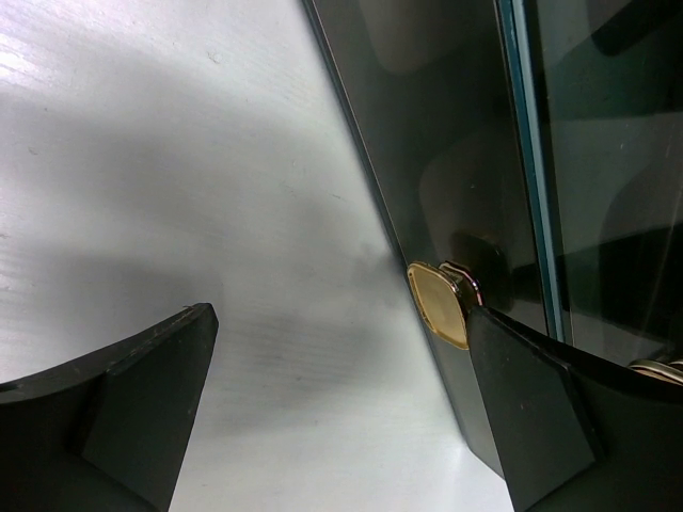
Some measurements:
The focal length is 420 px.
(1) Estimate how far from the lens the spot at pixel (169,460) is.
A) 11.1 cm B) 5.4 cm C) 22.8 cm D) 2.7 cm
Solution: A
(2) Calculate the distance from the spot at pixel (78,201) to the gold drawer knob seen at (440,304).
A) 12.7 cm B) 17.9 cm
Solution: A
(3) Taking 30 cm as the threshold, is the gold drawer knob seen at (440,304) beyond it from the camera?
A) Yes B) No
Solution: B
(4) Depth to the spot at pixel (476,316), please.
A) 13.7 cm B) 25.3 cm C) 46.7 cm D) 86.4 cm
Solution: A
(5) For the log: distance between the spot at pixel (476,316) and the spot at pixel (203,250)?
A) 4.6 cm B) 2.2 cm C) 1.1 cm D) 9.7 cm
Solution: D
